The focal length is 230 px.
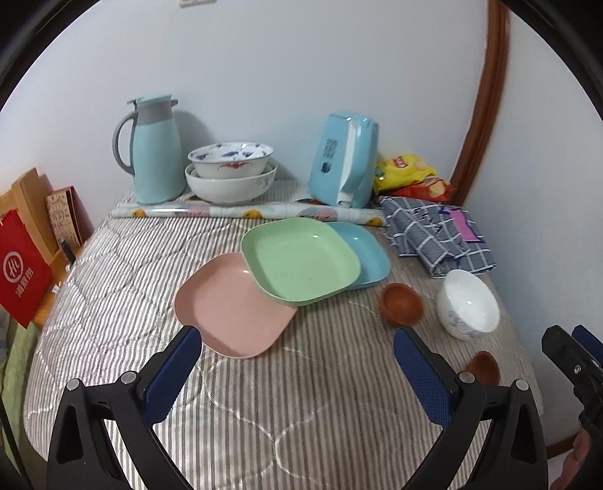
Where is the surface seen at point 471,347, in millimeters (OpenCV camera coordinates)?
(285, 140, 282)

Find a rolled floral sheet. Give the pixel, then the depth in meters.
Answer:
(245,211), 0.425 meters

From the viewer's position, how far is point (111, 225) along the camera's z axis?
14.98 inches

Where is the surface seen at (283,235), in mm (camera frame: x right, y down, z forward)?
(-21, -41, 346)

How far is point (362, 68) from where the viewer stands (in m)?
0.40

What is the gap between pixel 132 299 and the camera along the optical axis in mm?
278

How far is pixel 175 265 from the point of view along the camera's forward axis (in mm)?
336

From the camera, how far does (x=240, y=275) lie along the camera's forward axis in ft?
1.06

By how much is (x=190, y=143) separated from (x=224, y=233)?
296 mm

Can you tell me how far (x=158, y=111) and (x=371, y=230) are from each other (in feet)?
1.68

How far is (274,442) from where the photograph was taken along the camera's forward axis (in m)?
0.18

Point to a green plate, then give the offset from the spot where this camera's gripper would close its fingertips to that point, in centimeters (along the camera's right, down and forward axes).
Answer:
(301,260), offset (0.6, -3.7, 19.6)

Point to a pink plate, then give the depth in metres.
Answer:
(230, 305), 0.293 metres

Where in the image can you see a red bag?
(20,271)

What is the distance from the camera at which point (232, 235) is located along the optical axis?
1.312ft

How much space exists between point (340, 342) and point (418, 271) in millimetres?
224

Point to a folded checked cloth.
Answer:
[437, 235]

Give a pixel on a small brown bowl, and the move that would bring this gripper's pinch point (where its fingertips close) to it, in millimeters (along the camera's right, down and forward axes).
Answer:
(401, 303), offset (158, 28, 194)

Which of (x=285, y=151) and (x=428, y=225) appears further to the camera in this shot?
(x=285, y=151)

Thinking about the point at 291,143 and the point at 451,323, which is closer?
the point at 451,323

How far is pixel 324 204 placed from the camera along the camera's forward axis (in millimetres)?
497

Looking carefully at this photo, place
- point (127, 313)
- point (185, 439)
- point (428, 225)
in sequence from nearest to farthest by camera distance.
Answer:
point (185, 439) < point (127, 313) < point (428, 225)

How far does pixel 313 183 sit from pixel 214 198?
0.22 m
